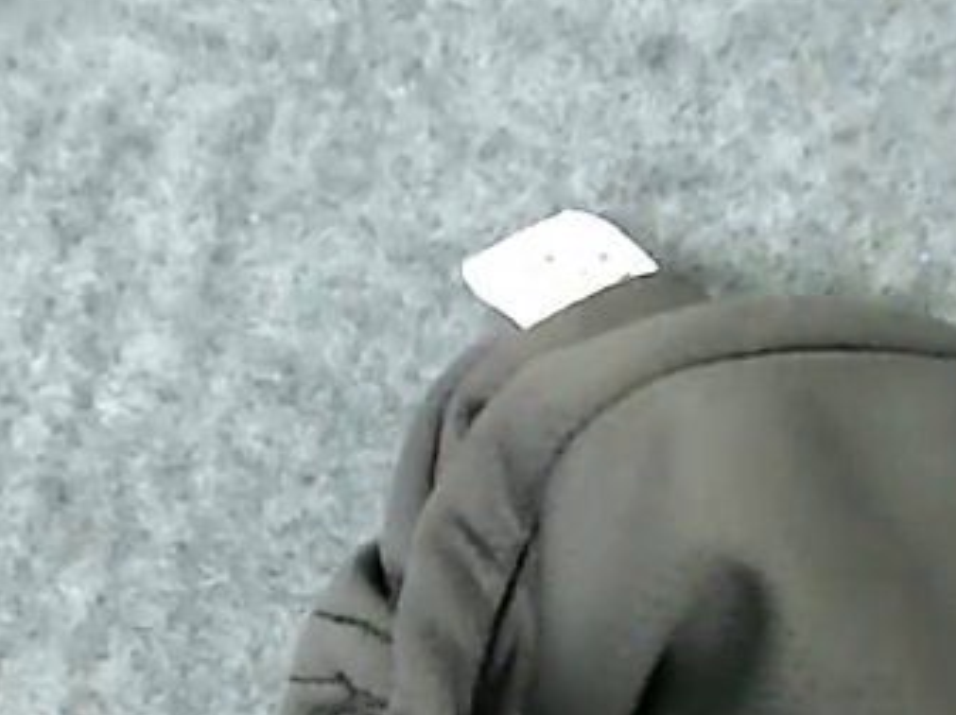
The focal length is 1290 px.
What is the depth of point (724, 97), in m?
0.138
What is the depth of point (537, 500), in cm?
12.6
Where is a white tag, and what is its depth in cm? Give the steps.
Pixel: (565, 256)
Opposite edges: (481, 298), (626, 233)
Apparent size = √((626 − 481)² + (298 − 233)²) = 159 px
Physical size ≈ 1.7 cm
Depth = focal length × physical size / apparent size = 1290 × 1.7 / 159 = 13.8 cm
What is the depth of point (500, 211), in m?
0.138
